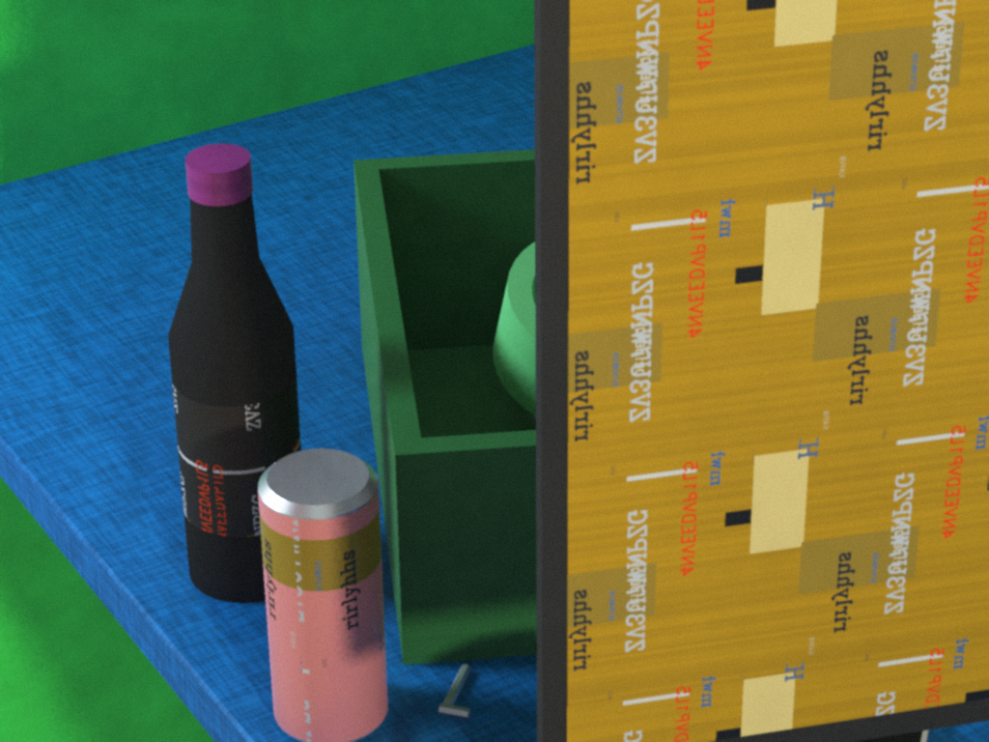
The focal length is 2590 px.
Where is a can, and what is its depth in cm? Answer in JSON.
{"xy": [324, 595], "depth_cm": 114.0}
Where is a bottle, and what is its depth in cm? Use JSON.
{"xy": [229, 379], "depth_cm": 121.7}
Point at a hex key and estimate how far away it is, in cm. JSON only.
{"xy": [453, 695], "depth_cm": 121.4}
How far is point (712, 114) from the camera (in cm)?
80.9
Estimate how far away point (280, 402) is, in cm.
123.7
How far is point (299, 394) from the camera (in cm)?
145.2
